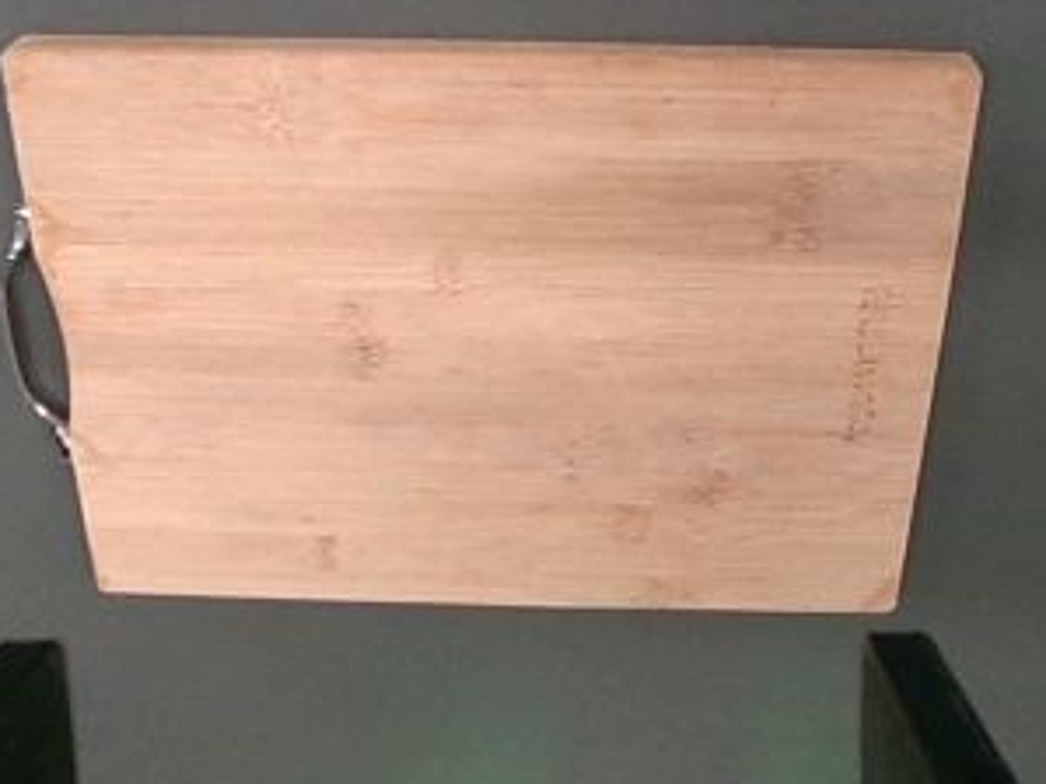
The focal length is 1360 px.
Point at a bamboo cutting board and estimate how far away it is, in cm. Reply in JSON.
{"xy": [432, 320], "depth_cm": 49.7}
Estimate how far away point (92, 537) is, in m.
0.55
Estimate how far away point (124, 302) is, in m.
0.50
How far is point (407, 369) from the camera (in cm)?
50.7
